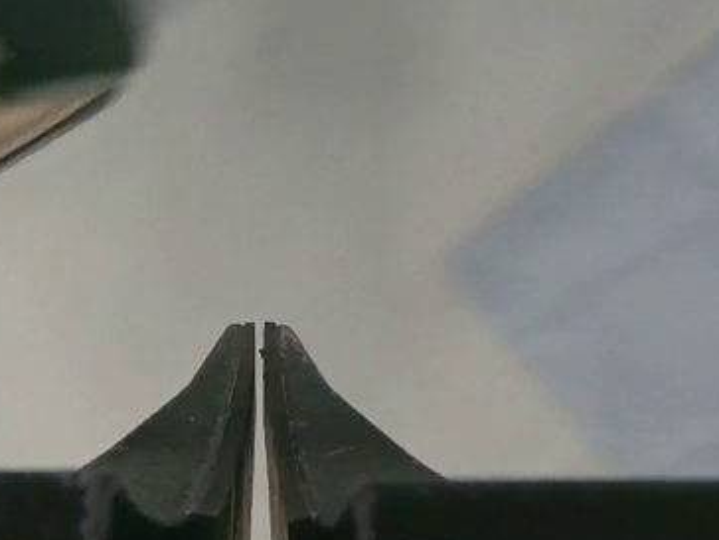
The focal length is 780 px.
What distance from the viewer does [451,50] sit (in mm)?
211

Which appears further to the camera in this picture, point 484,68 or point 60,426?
point 60,426

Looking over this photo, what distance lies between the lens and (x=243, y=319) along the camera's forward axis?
238mm

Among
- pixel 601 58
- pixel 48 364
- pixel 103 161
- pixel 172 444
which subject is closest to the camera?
pixel 172 444

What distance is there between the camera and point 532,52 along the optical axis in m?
0.209

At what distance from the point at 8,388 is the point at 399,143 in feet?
0.517

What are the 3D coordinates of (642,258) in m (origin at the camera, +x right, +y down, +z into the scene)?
(0.076, -0.003, 0.218)

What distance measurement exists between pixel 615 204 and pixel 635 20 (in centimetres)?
4.7

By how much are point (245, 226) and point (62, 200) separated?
0.061 metres

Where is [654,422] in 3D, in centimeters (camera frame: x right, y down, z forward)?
(8.2, 4.3, 22.9)

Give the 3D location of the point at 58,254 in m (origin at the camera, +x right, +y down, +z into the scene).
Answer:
(-0.098, -0.005, 0.241)

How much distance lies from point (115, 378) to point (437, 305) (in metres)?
0.108

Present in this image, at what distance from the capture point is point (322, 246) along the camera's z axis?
22.9 centimetres

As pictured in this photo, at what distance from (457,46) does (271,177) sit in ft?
0.207

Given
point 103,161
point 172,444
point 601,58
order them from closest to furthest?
point 172,444, point 601,58, point 103,161

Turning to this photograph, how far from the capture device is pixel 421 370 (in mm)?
235

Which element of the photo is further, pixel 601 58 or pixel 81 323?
pixel 81 323

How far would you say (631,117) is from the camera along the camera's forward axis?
21.0 centimetres

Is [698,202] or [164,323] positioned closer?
[698,202]

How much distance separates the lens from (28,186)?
0.237 metres

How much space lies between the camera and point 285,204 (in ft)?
0.746

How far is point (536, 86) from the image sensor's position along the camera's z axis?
21.1 cm

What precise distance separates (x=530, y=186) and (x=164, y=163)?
106 millimetres
